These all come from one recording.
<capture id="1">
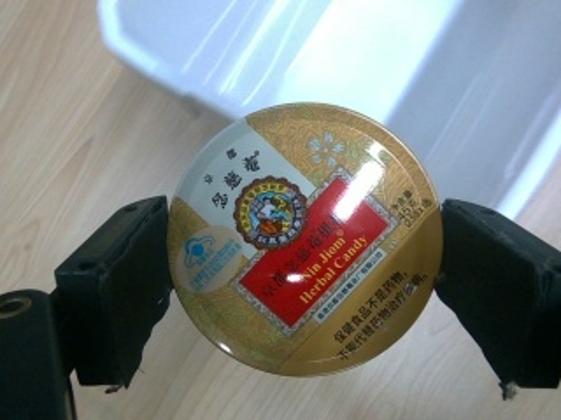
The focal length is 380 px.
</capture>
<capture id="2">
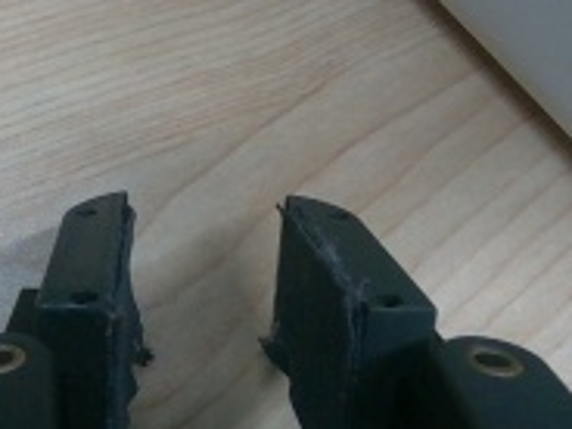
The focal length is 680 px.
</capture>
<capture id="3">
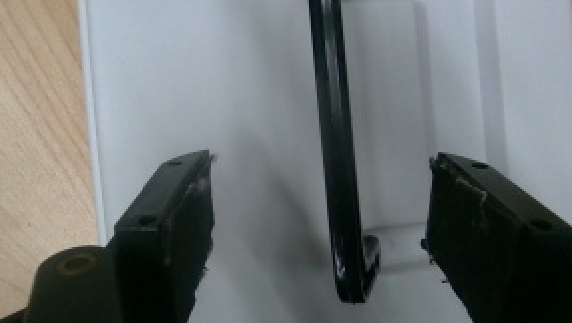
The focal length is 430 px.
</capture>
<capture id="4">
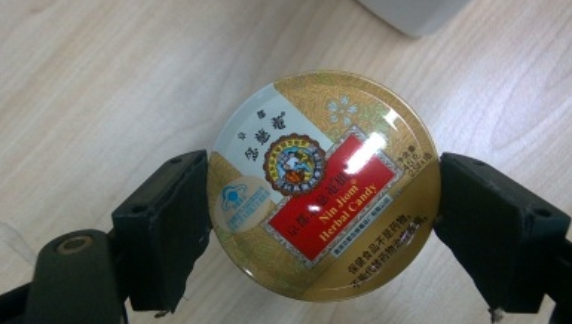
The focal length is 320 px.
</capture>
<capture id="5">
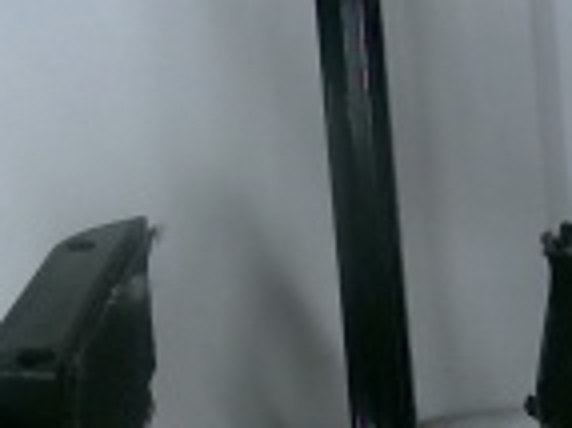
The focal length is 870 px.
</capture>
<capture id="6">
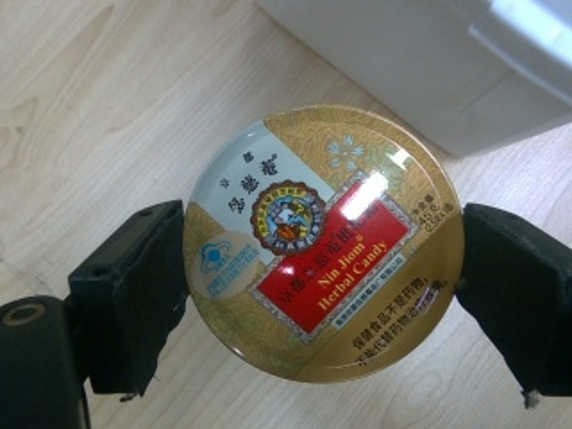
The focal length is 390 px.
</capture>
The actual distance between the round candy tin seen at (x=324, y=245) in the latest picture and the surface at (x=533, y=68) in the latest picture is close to 6.4 centimeters.
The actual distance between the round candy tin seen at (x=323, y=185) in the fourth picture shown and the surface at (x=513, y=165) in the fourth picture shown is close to 12.4 centimeters.
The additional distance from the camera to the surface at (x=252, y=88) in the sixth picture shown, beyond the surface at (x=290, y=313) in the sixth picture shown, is 13.2 centimeters.
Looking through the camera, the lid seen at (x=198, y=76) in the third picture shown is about 14.0 centimeters away.
